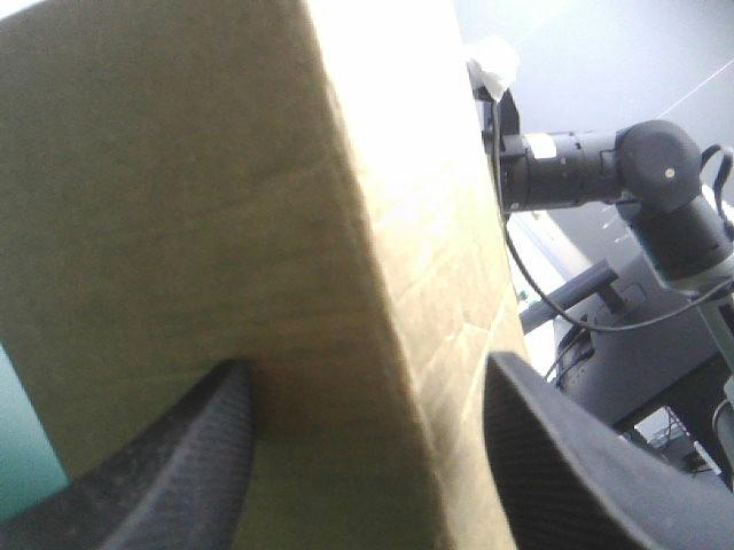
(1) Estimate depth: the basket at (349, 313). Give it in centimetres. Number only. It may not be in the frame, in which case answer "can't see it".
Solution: can't see it
